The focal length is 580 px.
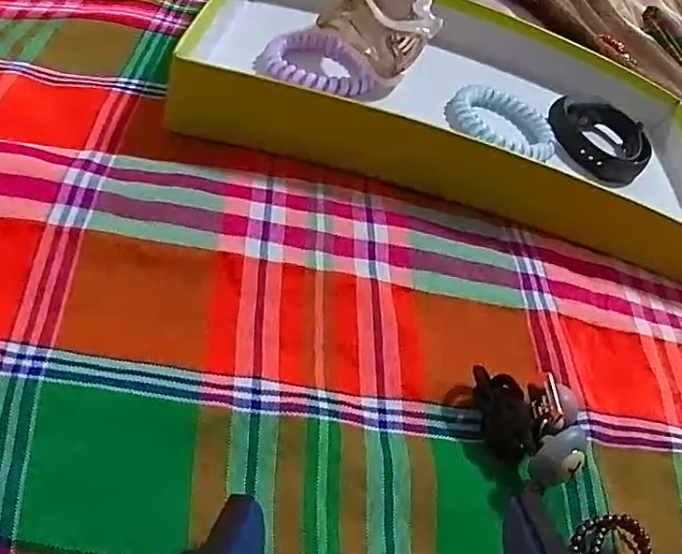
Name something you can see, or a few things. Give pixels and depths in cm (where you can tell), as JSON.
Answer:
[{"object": "beaded bracelet", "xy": [614, 544]}, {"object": "purple coil tie", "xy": [315, 62]}, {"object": "blue coil tie", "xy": [499, 115]}, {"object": "black band", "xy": [602, 144]}, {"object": "yellow box", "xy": [462, 162], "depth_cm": 20.9}]

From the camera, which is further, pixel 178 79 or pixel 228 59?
pixel 228 59

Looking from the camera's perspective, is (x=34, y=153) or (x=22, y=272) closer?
(x=22, y=272)

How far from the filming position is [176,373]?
0.493ft

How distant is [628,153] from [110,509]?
0.998 feet

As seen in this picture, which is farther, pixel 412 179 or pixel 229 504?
pixel 412 179

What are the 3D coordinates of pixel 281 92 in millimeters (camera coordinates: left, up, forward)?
(21, 65, 194)

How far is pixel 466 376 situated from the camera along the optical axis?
0.18 m

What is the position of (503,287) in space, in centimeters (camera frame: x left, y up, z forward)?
(-5.9, -0.3, 20.5)

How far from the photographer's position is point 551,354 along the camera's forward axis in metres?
0.19

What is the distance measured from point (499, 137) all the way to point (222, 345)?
16.3cm

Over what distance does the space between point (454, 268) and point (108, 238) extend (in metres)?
0.12

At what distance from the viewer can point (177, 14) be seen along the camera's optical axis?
274mm

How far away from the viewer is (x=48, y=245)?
16.2 cm

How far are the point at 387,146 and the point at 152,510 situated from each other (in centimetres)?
14.6

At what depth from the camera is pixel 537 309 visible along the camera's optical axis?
20.2 centimetres

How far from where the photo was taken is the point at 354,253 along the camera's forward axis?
0.638 feet

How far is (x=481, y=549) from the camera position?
141mm
